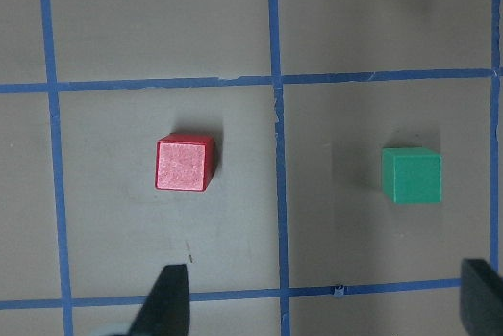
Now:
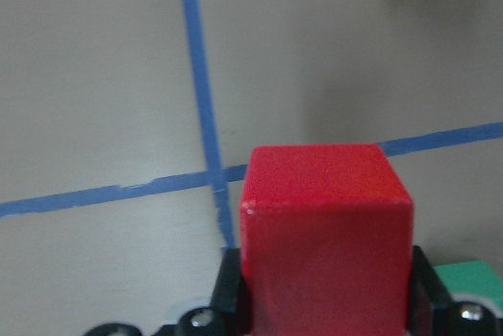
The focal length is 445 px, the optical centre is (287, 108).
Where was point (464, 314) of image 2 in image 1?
on the gripper
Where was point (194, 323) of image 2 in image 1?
on the gripper
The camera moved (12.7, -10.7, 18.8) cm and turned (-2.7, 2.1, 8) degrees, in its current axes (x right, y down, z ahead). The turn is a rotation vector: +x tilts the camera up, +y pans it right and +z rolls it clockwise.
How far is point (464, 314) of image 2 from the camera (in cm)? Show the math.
Same point in image 1: it moves with the camera, so can't triangulate
Depth ≈ 10.9 cm
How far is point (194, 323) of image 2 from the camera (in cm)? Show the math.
Same point in image 1: it moves with the camera, so can't triangulate
Depth ≈ 10.9 cm
